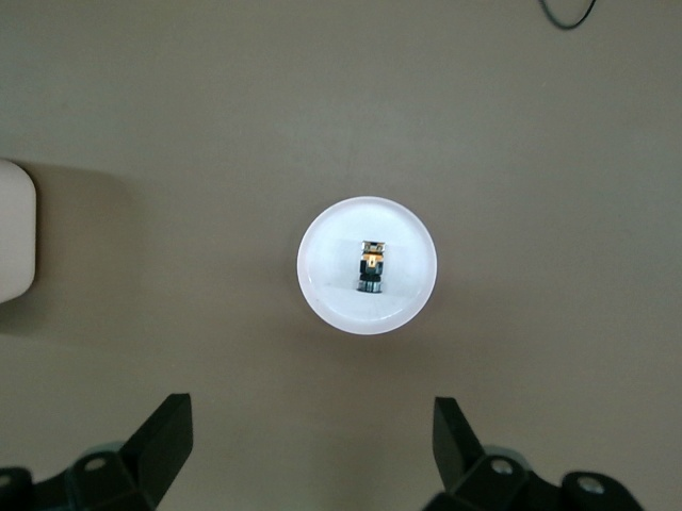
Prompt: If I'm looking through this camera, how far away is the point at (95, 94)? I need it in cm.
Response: 56.4 centimetres

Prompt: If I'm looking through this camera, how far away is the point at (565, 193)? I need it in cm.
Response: 53.9 centimetres

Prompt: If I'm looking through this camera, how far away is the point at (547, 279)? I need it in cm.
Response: 55.4 centimetres

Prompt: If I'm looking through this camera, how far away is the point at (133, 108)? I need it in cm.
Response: 56.3 centimetres

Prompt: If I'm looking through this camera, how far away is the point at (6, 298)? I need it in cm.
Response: 55.6 centimetres

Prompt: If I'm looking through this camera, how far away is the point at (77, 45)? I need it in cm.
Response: 55.7 centimetres

